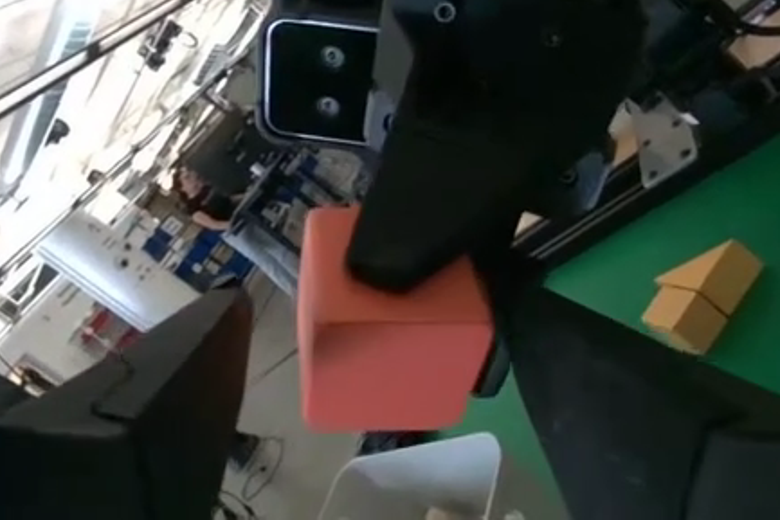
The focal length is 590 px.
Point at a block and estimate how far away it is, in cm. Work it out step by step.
Pixel: (388, 344)
Edge pixels: (298, 318), (492, 318)
Size in the image = 492 - 298 = 194 px
Real size ≈ 3.2 cm
Depth = focal length * real size / size in the image = 590 * 3.2 / 194 = 9.7 cm
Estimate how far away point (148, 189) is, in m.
5.036
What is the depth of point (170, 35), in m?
4.875
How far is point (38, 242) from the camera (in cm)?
472.1
